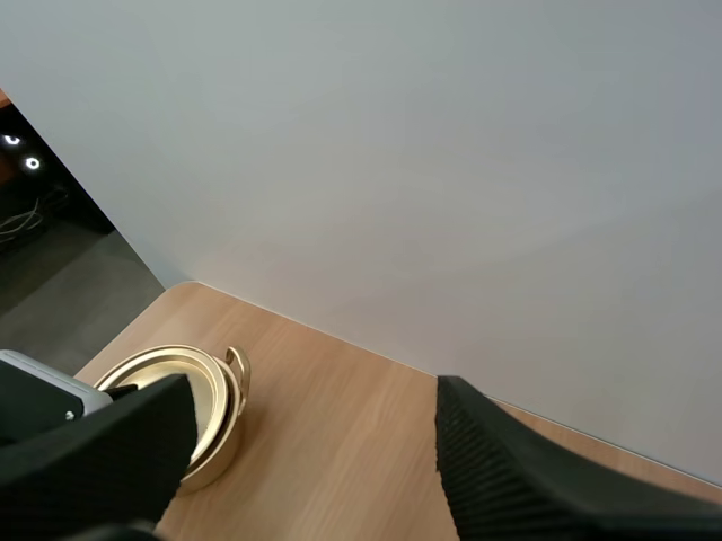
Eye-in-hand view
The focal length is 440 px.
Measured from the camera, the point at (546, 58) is 23 centimetres away.
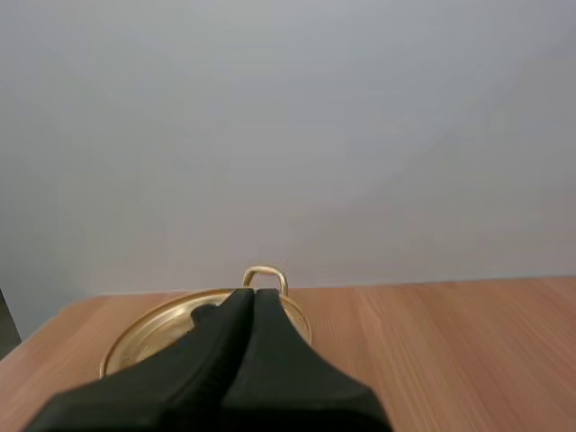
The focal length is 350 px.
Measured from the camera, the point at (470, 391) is 31 centimetres away.
